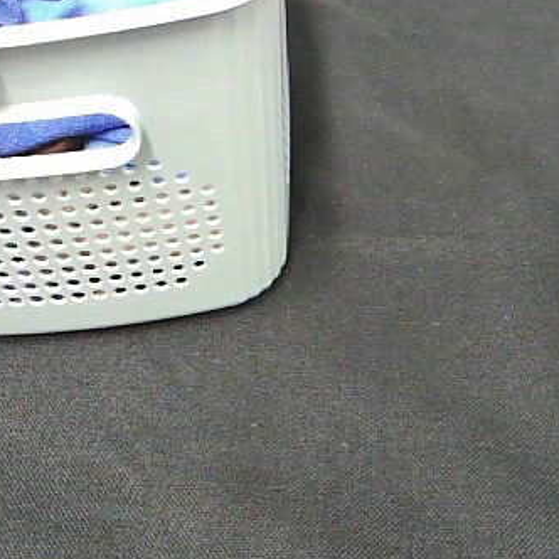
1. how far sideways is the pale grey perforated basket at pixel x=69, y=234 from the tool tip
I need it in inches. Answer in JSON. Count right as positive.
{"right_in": -4.0}
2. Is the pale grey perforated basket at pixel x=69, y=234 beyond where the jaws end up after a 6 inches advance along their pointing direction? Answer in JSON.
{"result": true}
